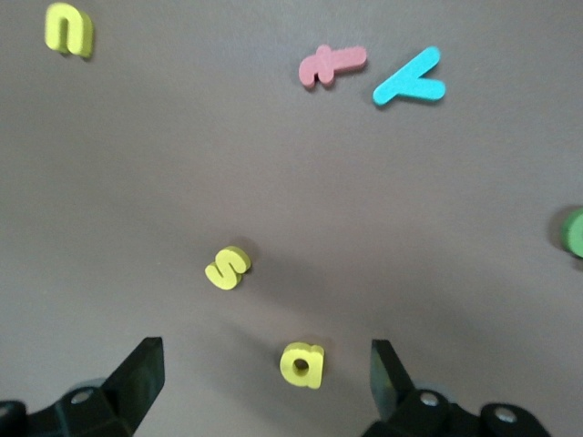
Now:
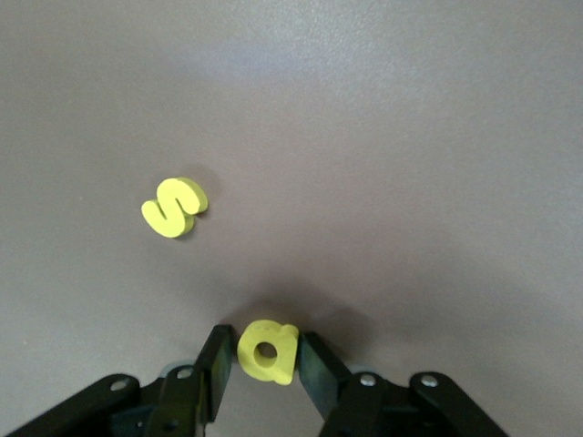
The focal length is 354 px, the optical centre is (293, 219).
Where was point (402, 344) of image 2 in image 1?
[397, 354]
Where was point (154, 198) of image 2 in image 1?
[213, 263]
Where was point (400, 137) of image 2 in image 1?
[382, 212]
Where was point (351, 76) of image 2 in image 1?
[345, 172]
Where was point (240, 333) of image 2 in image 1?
[281, 352]
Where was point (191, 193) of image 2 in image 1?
[240, 258]
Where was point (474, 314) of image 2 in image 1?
[446, 330]
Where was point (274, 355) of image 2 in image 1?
[307, 367]
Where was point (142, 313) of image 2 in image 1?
[208, 342]
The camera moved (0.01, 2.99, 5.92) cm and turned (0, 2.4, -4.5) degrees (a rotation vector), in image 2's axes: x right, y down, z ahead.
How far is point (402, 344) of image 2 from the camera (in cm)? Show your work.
In image 1: (397, 354)
Lens distortion: small
Without the rotation = (397, 354) rotated by (0, -2.4, 4.5) degrees = (370, 360)
Disparity in x = 370 − 402 = -32 px
Pixels from centre = 370 − 293 = 77 px
Depth = (focal length × move right − pixels from centre × move ahead) ÷ disparity = (354 × 0.01 − 77 × 5.92) ÷ (-32) = (3.54 − 455.84) ÷ (-32) = -452.3 ÷ (-32) = 14.1 cm
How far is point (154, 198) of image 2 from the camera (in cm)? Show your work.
In image 1: (213, 263)
Lens distortion: small
Without the rotation = (213, 263) rotated by (0, -2.4, 4.5) degrees = (194, 256)
Disparity in y = 256 − 198 = 58 px
Pixels from centre = 256 − 219 = 37 px
Depth = (focal length × move down − pixels from centre × move ahead) ÷ disparity = (354 × 2.99 − 37 × 5.92) ÷ 58 = (1058.46 − 219.04) ÷ 58 = 839.42 ÷ 58 = 14.5 cm
